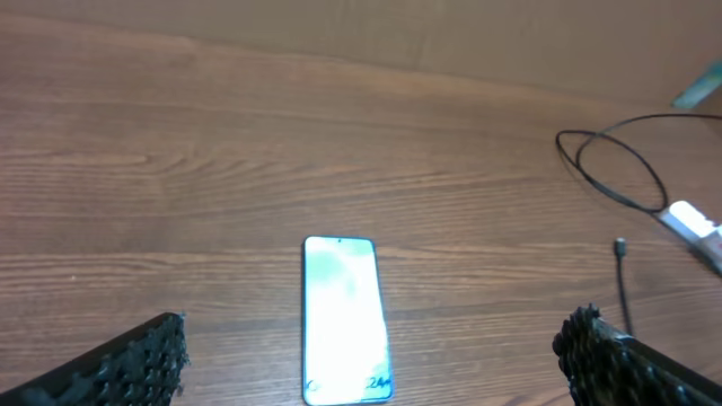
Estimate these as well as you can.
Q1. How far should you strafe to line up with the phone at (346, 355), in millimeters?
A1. 13 to the left

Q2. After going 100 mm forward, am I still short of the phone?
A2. yes

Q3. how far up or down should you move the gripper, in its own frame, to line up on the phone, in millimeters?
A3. 186 down

